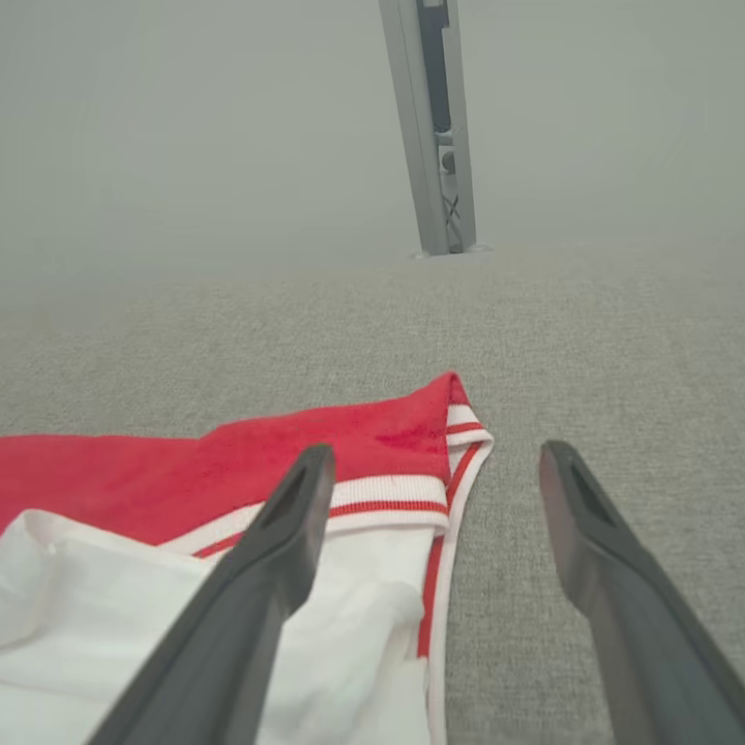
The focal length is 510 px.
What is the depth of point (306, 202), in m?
0.61
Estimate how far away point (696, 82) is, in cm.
50.8
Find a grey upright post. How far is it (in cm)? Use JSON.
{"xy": [425, 129], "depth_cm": 56.1}
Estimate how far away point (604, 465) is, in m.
0.18
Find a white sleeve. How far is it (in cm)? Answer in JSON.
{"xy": [111, 621], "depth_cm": 12.8}
